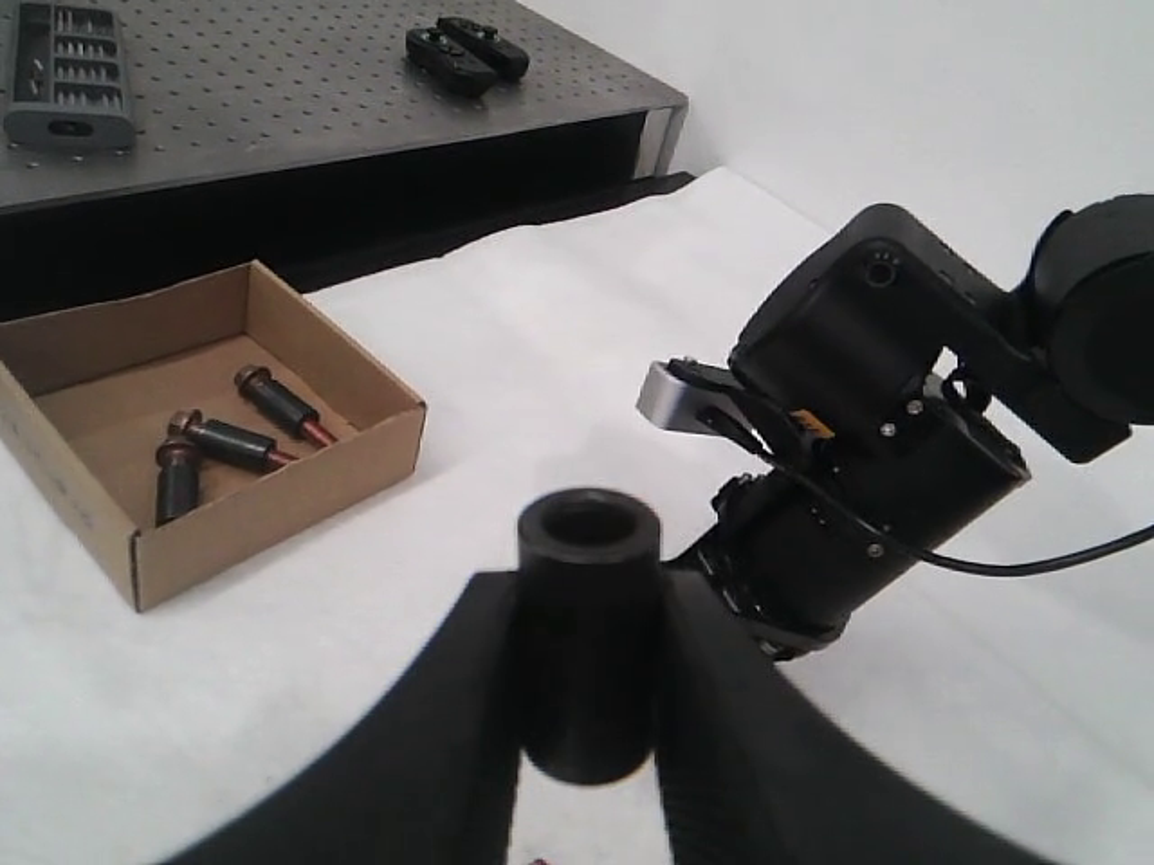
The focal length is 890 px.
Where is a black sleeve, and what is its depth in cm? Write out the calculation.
Location: (588, 649)
Edge pixels: (572, 784), (599, 488)
Apparent size = √((599 − 572)² + (784 − 488)²) = 297 px
Real size ≈ 3.7 cm
Depth = focal length × real size / apparent size = 890 × 3.7 / 297 = 11.1 cm
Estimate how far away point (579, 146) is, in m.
0.813
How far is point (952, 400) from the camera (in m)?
0.303
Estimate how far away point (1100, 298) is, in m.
0.265
